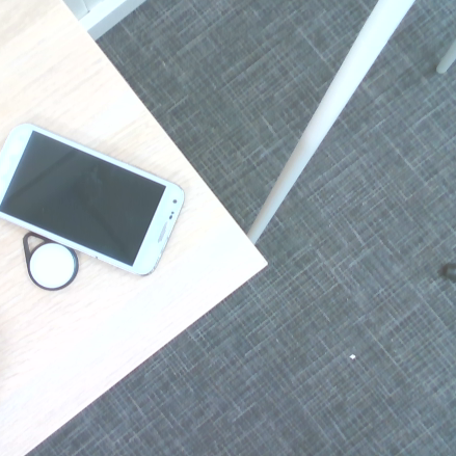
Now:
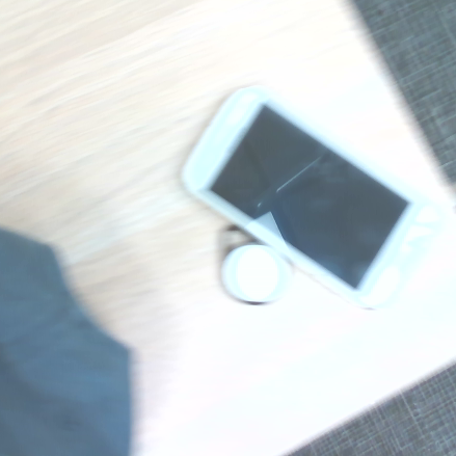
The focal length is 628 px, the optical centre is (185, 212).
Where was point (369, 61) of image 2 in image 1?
[116, 84]
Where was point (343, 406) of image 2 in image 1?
[142, 355]
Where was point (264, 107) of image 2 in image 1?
[35, 134]
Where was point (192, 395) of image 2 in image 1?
[22, 367]
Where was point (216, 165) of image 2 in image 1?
[7, 189]
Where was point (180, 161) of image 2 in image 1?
out of view
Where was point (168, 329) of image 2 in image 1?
out of view
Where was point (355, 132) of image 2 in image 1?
[115, 141]
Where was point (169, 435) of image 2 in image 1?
[9, 401]
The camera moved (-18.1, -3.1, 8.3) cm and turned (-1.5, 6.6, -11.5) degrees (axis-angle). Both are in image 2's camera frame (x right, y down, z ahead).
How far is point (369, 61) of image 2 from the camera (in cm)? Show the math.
Match in image 1: (116, 84)
Lens distortion: small
Corrected for the turn = (116, 84) rotated by (1.5, -6.6, 11.5) degrees = (71, 46)
Parallax in x = 71 - 369 = -298 px
Pixels from centre = 71 - 185 = -114 px
Depth = (focal length · move right - pixels from centre · move ahead) / parallax = (628 · (-18.1) - (-114) · 8.3) / (-298) = (-11366.8 - (-946.2)) / (-298) = -10420.6 / (-298) = 35.0 cm
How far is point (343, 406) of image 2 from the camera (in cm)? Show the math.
Match in image 1: (142, 355)
Lens distortion: small
Corrected for the turn = (142, 355) rotated by (1.5, -6.6, 11.5) degrees = (43, 321)
Parallax in x = 43 - 343 = -300 px
Pixels from centre = 43 - 185 = -142 px
Depth = (focal length · move right - pixels from centre · move ahead) / parallax = (628 · (-18.1) - (-142) · 8.3) / (-300) = (-11366.8 - (-1178.6)) / (-300) = -10188.2 / (-300) = 34.0 cm
